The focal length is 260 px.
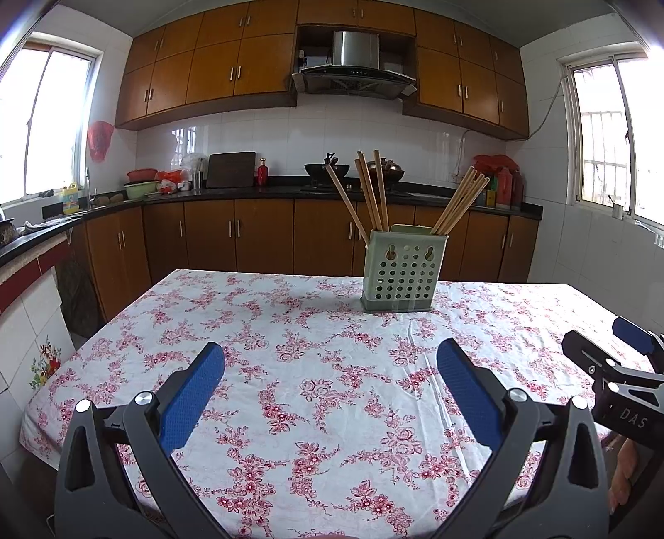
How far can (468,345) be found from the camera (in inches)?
13.12

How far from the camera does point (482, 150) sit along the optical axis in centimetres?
188.6

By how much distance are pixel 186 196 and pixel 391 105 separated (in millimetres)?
1724

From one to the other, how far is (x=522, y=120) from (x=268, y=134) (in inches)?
86.37

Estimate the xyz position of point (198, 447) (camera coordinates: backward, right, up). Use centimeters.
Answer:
(-16.3, -11.7, -15.7)

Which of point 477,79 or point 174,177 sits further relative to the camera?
point 174,177

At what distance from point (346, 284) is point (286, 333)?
0.206 m

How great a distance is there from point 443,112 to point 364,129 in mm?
658

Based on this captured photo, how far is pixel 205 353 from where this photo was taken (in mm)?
96

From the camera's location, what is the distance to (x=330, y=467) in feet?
0.541

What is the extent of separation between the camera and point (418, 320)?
0.403 meters

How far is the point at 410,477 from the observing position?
0.502ft

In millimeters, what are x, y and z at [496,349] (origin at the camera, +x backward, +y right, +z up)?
(-320, 253, -122)

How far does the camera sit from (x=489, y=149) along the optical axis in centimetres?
188.1

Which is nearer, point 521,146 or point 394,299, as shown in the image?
point 394,299

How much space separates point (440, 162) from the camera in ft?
6.342

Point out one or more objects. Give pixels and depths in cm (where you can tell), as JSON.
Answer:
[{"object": "pale green perforated utensil holder", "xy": [399, 270], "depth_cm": 40.3}, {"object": "wok", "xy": [322, 169]}, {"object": "table", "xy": [291, 332], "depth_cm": 35.8}]

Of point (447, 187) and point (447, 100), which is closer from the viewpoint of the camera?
point (447, 100)
